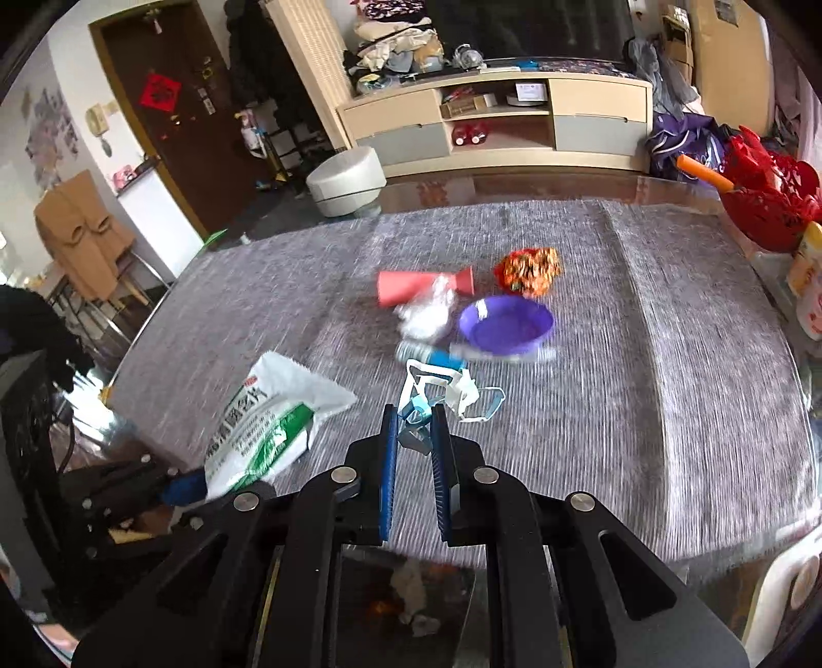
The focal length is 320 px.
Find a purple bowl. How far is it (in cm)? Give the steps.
Pixel: (501, 323)
Endpoints: (459, 325), (553, 325)
Size in pixels = 553 - 459 = 94 px
Real size: about 7.5 cm
Depth = focal length * real size / size in pixels = 320 * 7.5 / 94 = 25.5 cm
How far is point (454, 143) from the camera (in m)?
1.367
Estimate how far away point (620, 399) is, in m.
0.194
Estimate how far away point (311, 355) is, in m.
0.305
